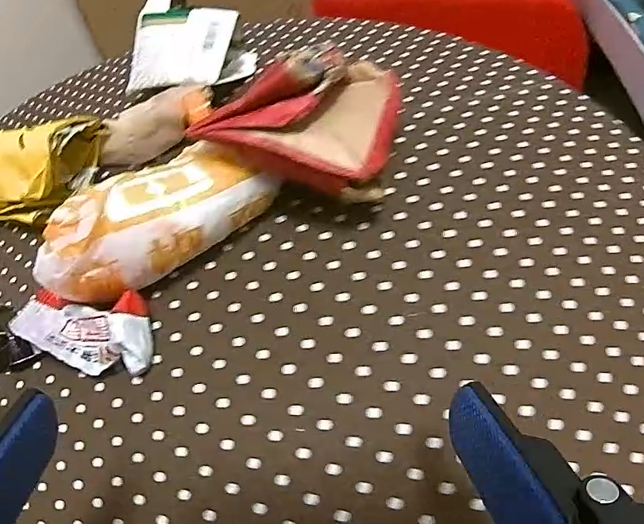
**Question:** So which is further, the surface at column 352, row 51 or the surface at column 167, row 336?
**Answer:** The surface at column 352, row 51

**Question:** Give the depth of the surface at column 626, row 231 relative to the camera. Give it in mm. Roughly is fine.
**Answer:** 191 mm

**Question:** From this vantage point, how far off is the surface at column 140, row 345 (mm)? Roughly is fine.
**Answer:** 179 mm

**Question:** Judging from the image, how far is the surface at column 352, row 51 from the surface at column 626, row 231 (mm)? Roughly is fine.
**Answer:** 209 mm

**Question:** Tell me how much more distant the surface at column 189, row 13 is than the surface at column 144, row 290. Give it in mm. Roughly is fine.
**Answer:** 72 mm

